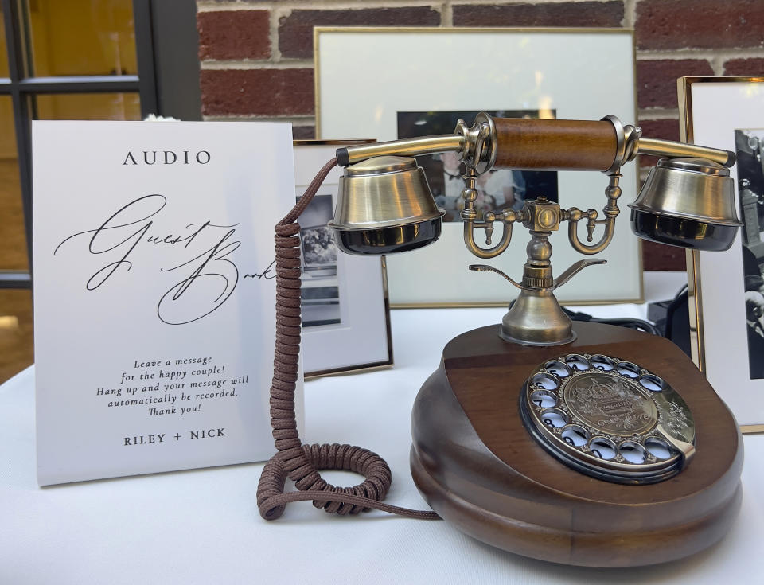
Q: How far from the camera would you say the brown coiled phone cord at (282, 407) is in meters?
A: 0.663
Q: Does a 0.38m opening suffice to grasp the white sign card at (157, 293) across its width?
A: yes
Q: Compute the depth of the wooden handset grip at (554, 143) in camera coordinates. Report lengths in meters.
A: 0.655
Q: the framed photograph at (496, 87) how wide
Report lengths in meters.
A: 0.331
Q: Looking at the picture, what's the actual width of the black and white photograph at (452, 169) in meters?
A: 0.182
